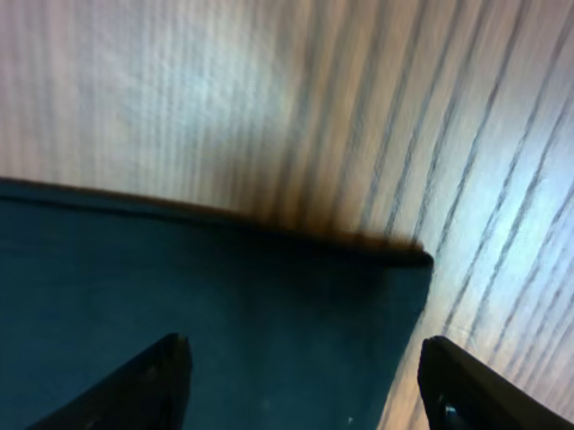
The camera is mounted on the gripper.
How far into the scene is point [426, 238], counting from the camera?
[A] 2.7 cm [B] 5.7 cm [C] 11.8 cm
C
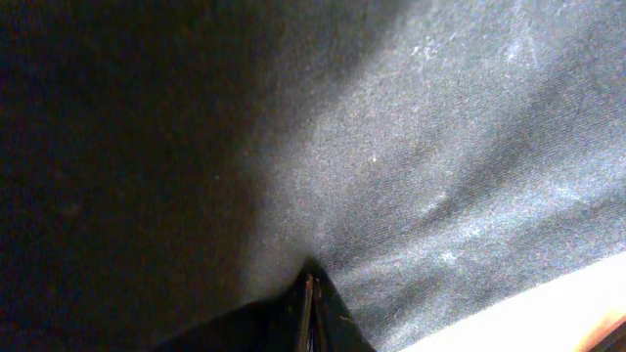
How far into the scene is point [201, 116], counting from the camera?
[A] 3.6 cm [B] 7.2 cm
B
